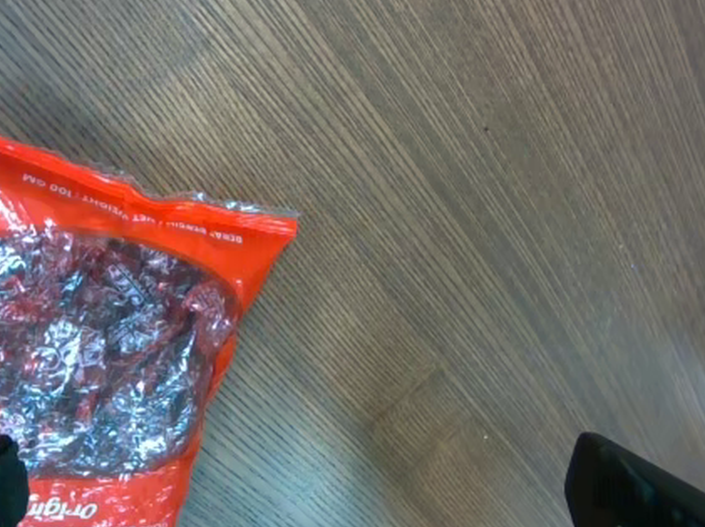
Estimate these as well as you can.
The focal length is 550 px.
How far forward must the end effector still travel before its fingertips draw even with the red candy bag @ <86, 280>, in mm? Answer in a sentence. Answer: The forward offset of the red candy bag @ <86, 280> from the gripper's fingertips along the tool axis is 63 mm.
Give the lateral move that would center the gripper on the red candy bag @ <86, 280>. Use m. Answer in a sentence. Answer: To line the gripper up with the red candy bag @ <86, 280>, it needs to move 0.06 m to the left.
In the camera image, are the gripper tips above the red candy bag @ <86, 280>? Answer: No.
